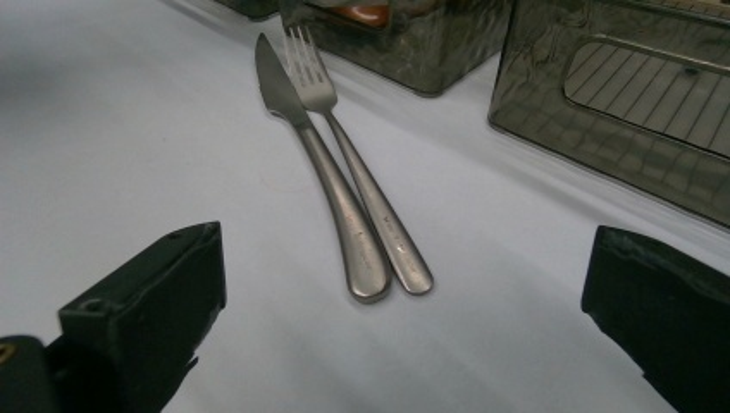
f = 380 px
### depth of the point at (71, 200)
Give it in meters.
0.187 meters

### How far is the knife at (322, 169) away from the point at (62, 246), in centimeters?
12.3 centimeters

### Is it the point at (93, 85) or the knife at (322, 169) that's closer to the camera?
The knife at (322, 169)

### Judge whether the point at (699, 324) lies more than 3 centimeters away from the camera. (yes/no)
Yes

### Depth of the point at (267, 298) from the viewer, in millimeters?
145 millimeters

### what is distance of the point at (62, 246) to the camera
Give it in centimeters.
16.8 centimeters

